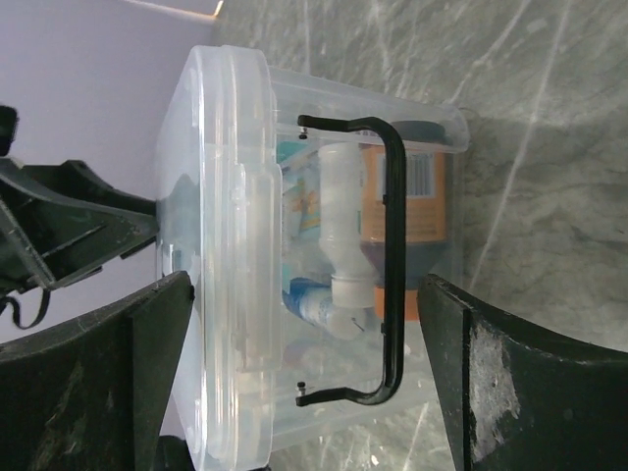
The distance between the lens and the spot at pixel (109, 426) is 8.7 cm.
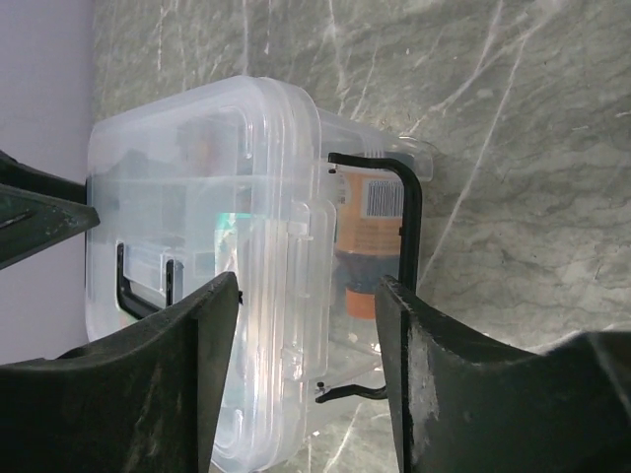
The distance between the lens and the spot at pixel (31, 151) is 65.3 cm.
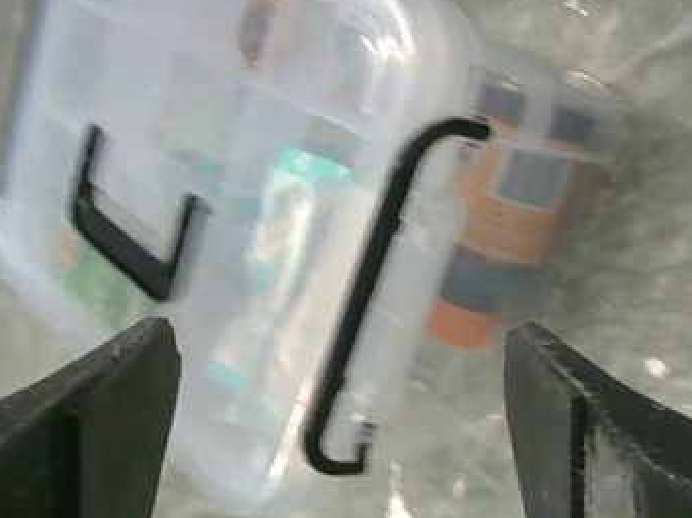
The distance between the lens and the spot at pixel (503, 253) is 30.1 cm.
